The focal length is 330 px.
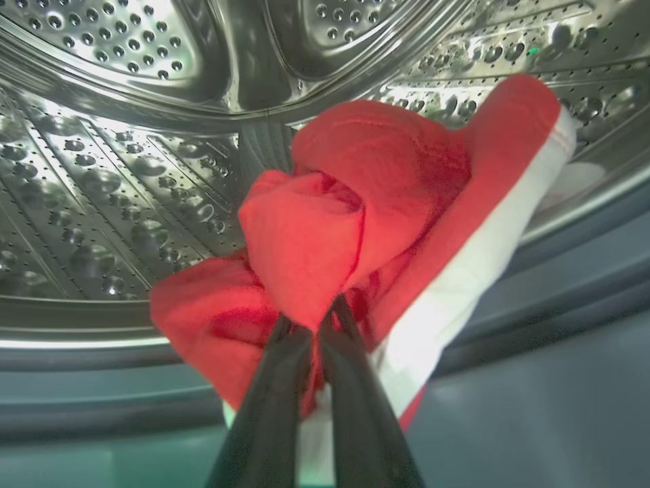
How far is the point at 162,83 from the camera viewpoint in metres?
0.324

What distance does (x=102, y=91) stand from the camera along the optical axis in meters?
0.306

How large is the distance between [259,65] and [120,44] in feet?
0.413

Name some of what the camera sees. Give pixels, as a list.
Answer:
- gasket [625,271]
- washing machine drum [51,170]

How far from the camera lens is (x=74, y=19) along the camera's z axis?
274 millimetres

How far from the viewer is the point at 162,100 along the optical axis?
0.326 metres

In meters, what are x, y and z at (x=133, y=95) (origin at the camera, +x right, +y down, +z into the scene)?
(-0.185, -0.144, 0.316)

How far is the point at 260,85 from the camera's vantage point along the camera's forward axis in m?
0.334

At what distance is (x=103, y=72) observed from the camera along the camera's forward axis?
304 mm

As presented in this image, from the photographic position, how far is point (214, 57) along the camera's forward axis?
1.042 feet

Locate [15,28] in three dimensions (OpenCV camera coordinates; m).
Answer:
(-0.261, -0.184, 0.264)

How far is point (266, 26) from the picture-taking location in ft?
0.995
